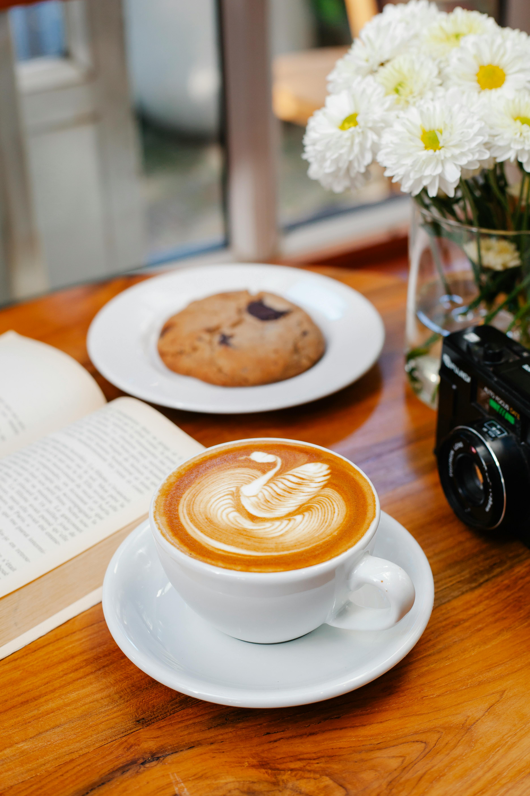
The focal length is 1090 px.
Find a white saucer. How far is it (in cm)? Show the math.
Pixel: (248, 662)
Edge pixels: (110, 629), (417, 638)
Apparent size = sqrt((417 - 110)^2 + (638 - 629)^2) = 307 px
Physical size ≈ 13.7 cm
Depth = focal length * physical size / apparent size = 1090 * 13.7 / 307 = 48.6 cm
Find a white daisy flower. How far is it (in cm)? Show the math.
Pixel: (346, 134)
Edge pixels: (322, 185), (373, 80)
Apparent size = sqrt((373 - 322)^2 + (185 - 80)^2) = 117 px
Physical size ≈ 6.4 cm
Depth = focal length * physical size / apparent size = 1090 * 6.4 / 117 = 59.6 cm
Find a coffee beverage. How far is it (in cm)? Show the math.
Pixel: (265, 506)
Edge pixels: (153, 509), (374, 503)
Apparent size = sqrt((374 - 153)^2 + (509 - 503)^2) = 221 px
Physical size ≈ 9.9 cm
Depth = focal length * physical size / apparent size = 1090 * 9.9 / 221 = 48.8 cm
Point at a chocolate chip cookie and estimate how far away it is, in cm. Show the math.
Pixel: (241, 340)
Edge pixels: (158, 341), (323, 338)
Apparent size = sqrt((323 - 158)^2 + (341 - 338)^2) = 165 px
Physical size ≈ 10.7 cm
Depth = focal length * physical size / apparent size = 1090 * 10.7 / 165 = 70.7 cm
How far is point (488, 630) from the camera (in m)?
0.520
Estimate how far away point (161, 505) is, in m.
0.492
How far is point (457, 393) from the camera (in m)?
0.586
